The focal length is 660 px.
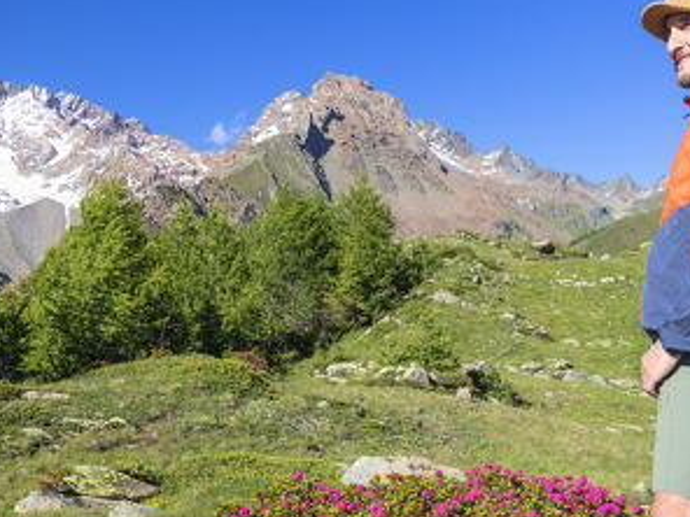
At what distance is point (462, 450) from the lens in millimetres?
17486

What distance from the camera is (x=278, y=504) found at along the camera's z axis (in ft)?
24.9

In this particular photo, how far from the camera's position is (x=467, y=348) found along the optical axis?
127 feet

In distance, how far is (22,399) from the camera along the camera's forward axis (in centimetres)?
1983

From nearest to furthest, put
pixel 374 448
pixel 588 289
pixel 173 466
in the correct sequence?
pixel 173 466 → pixel 374 448 → pixel 588 289

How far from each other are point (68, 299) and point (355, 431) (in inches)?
686

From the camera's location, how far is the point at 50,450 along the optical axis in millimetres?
16220

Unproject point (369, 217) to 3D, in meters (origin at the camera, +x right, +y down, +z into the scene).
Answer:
(2.21, -3.03, 53.57)

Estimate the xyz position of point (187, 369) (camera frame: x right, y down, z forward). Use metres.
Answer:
(-5.73, 4.24, 25.16)

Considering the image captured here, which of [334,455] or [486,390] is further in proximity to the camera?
[486,390]

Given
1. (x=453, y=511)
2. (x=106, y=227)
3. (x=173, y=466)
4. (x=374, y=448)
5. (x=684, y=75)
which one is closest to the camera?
(x=684, y=75)

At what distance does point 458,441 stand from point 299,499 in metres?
11.4

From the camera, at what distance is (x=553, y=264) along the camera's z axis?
5807 cm

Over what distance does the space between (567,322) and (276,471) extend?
33.1 meters

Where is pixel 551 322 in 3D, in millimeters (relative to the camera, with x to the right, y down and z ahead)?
(14020, 4372, 42930)

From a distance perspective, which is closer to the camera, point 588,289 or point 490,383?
point 490,383

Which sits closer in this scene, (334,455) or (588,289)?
(334,455)

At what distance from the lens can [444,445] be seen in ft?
59.0

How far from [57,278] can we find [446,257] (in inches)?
1348

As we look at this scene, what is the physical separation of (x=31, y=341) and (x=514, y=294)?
107 feet

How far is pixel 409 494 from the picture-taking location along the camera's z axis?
7651 millimetres

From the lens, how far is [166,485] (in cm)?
1338

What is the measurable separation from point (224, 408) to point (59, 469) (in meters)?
7.11
